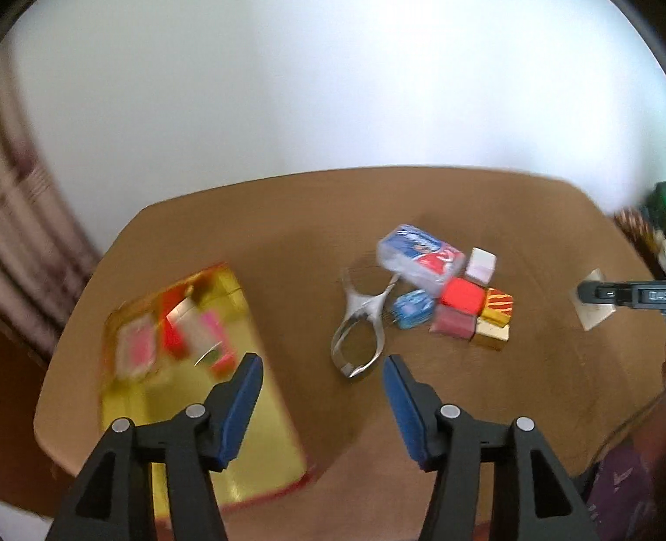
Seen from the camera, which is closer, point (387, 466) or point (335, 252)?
point (387, 466)

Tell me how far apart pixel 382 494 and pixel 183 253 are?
0.393 meters

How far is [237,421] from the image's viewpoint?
2.87 inches

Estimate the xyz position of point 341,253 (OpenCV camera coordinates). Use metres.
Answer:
(0.010, -0.021, 0.329)

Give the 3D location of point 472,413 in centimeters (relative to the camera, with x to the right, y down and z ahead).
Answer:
(11.8, 11.7, 17.9)

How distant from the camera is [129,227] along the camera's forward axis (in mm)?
459

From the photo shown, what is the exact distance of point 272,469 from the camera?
162 mm

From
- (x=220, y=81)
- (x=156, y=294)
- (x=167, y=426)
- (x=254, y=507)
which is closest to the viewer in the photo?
(x=167, y=426)

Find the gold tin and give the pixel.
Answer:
(248, 421)

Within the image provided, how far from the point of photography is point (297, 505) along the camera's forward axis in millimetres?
140

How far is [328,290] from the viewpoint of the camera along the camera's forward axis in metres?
0.288

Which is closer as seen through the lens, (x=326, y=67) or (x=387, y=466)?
(x=387, y=466)

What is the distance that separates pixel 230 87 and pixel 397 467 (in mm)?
615

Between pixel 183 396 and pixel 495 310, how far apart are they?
0.306 m

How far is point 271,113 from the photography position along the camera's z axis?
1.511ft

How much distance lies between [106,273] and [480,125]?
820 millimetres

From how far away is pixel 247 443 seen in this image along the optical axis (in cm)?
17.8

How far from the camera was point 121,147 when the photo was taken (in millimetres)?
433
